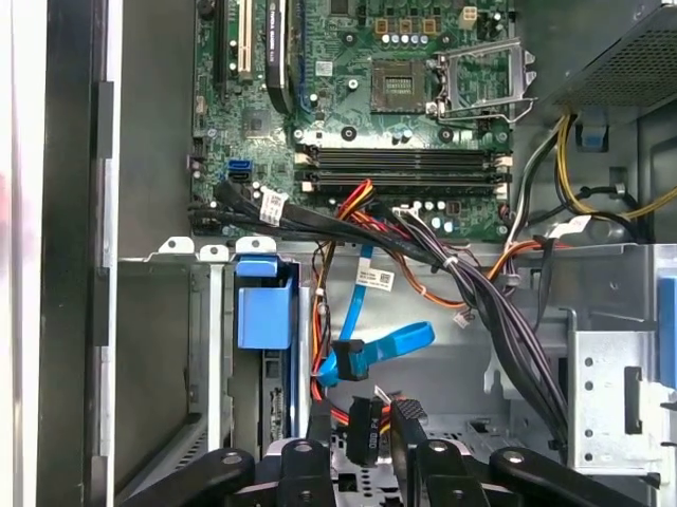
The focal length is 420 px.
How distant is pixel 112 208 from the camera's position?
17.0 cm

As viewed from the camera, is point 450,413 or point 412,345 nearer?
point 412,345

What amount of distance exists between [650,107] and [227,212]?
0.997ft

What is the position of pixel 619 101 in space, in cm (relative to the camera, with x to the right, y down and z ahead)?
(19.7, -10.9, 28.8)

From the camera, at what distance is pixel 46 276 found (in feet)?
0.531

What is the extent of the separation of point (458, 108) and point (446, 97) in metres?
0.013

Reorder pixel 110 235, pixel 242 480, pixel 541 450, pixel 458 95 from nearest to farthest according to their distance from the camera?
pixel 242 480 → pixel 110 235 → pixel 541 450 → pixel 458 95

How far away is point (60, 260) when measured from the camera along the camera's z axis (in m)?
0.162

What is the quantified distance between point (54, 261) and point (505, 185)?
0.900ft

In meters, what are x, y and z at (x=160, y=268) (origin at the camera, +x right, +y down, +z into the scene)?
(-0.113, 0.007, 0.268)

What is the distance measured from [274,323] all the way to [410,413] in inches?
2.71

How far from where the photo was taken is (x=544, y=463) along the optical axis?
0.105 meters

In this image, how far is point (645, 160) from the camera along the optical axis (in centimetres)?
32.7

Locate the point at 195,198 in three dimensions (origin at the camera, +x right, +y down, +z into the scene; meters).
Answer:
(-0.105, -0.045, 0.313)

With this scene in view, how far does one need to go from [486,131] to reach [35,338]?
1.291 ft

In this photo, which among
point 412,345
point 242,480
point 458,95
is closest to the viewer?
point 242,480

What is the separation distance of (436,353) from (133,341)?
0.221m

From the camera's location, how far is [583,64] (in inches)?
9.46

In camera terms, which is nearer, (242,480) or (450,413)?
(242,480)

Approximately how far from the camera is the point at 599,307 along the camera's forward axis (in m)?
0.211

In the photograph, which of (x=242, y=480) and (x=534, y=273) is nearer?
(x=242, y=480)

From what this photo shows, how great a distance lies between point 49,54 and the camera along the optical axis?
6.43 inches

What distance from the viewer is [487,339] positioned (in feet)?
1.098
